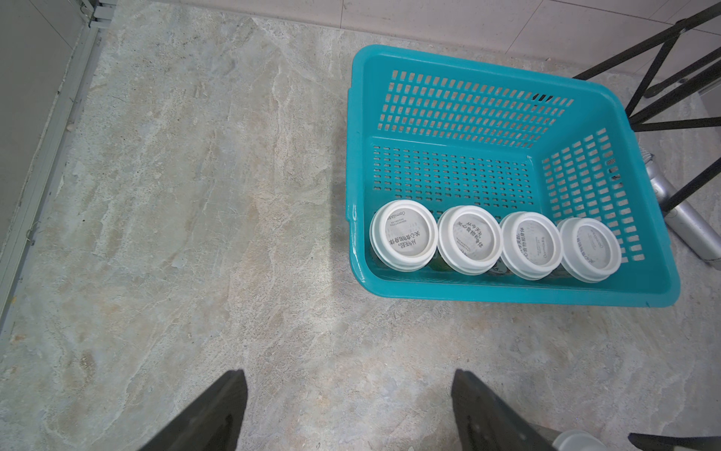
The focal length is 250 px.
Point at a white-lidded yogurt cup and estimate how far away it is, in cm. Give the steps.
Position in the image: (404, 229)
Opposite edges: (404, 199), (404, 271)
Size in the image = 271 - 199 = 72 px
True size ≈ 6.9 cm
Distance from the camera = focal length * true size / size in the image = 250 * 6.9 / 72 = 24.0 cm
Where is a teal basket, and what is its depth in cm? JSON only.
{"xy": [499, 138], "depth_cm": 37.6}
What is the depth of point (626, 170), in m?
0.300
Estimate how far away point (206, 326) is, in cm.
27.4
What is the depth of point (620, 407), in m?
0.318
